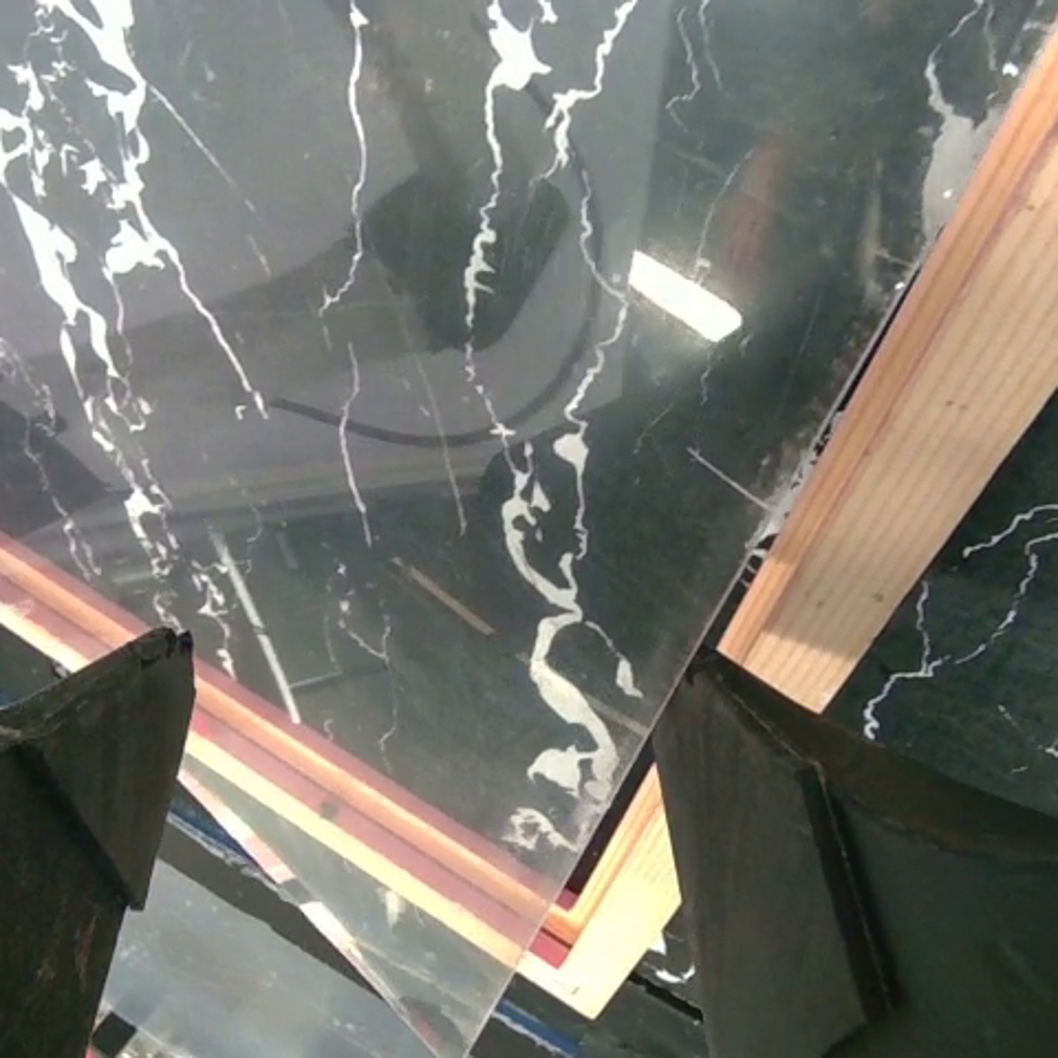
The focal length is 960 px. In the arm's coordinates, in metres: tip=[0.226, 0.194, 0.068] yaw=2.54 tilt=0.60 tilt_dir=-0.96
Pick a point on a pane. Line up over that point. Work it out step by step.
Pane: at (349, 309)
Spot straight below the gripper: (574, 479)
Error right in the image: about -0.052 m
Error up in the image: about 0.023 m
Image right, in the arm's axes = (cos(yaw), sin(yaw)) = (cos(2.54), sin(2.54)) = (-0.824, 0.566)
Image up, in the arm's axes = (-sin(yaw), cos(yaw)) = (-0.566, -0.824)
Move = error right * image right + error up * image up = -0.052 * (-0.824, 0.566) + 0.023 * (-0.566, -0.824) = (0.030, -0.048) m
Goal = tip + move = (0.226, 0.194) + (0.030, -0.048) = (0.256, 0.146) m
Distance to move = sqrt(0.030^2 + (-0.048)^2) = 0.057 m
Lined up before the move (within 0.02 m)? 0.057 >= 0.02, so no
